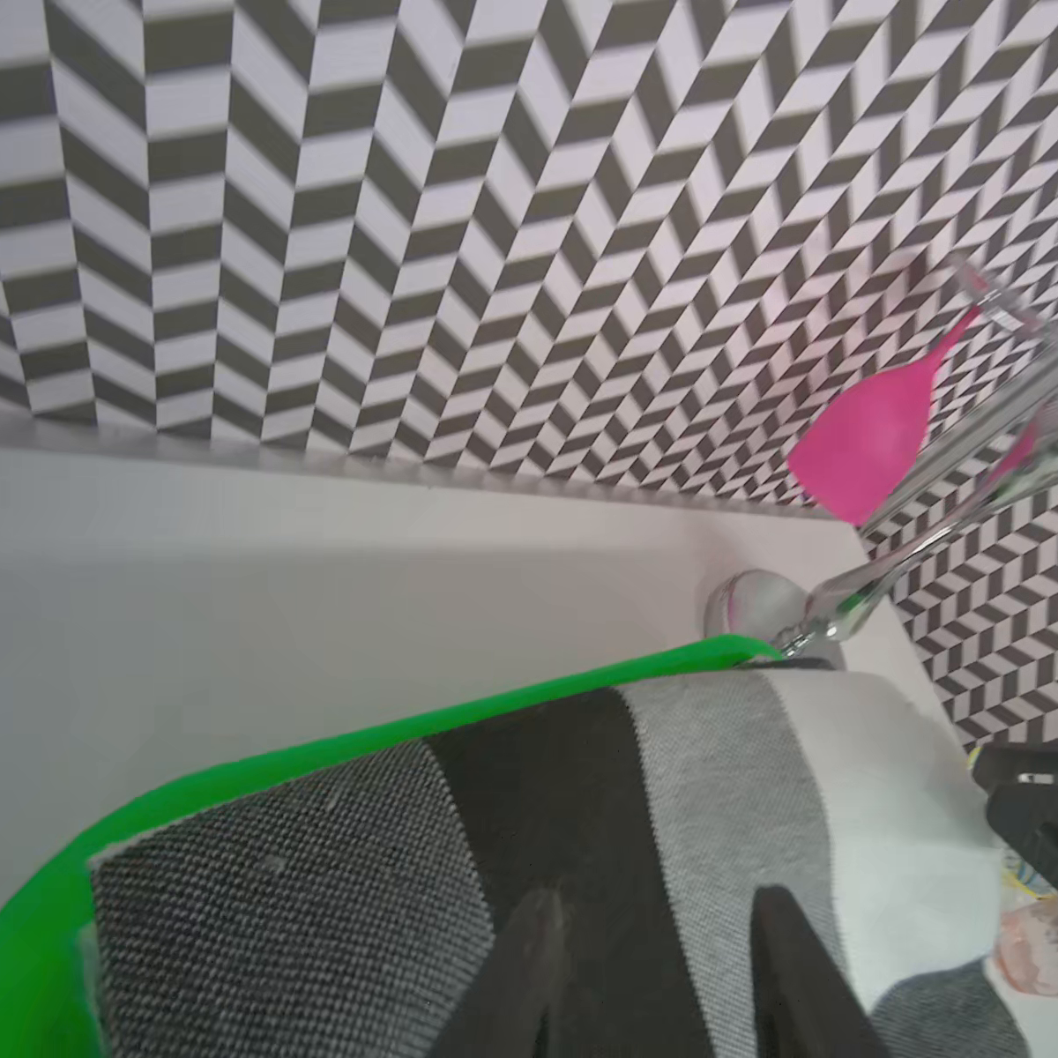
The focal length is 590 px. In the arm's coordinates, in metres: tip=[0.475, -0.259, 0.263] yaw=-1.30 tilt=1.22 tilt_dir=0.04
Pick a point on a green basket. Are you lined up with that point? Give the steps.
Green basket: pixel (16, 1008)
Where the gripper would land if lowered vertically: (391, 959)
Offset right in the picture ≈ -0.083 m
Offset up in the picture ≈ -0.011 m
Picture right, in the arm's axes = (cos(yaw), sin(yaw)) = (cos(-1.30), sin(-1.30)) = (0.267, -0.964)
Picture up, in the arm's axes = (-sin(yaw), cos(yaw)) = (0.964, 0.267)
Move = offset right × picture right + offset up × picture up = -0.083 × (0.267, -0.964) + (-0.011) × (0.964, 0.267) = (-0.033, 0.077) m
Goal = tip + move = (0.475, -0.259) + (-0.033, 0.077) = (0.442, -0.182) m
Distance to move = √((-0.033)² + 0.077²) = 0.084 m
Lined up (within 0.02 m)? 0.084 ≥ 0.02, so no
